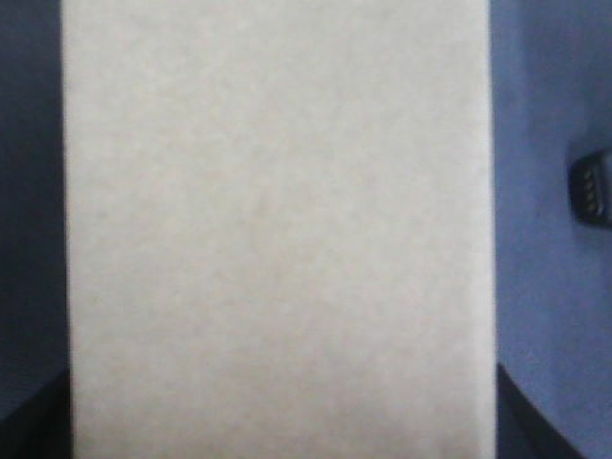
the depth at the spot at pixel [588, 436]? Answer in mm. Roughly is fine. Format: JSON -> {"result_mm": 362}
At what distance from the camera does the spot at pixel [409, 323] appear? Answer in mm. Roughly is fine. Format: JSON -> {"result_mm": 77}
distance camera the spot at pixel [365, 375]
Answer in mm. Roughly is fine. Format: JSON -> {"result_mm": 76}
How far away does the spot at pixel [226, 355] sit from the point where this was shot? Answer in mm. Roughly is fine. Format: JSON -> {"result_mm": 76}
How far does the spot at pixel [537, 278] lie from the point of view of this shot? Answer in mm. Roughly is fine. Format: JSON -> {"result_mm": 350}
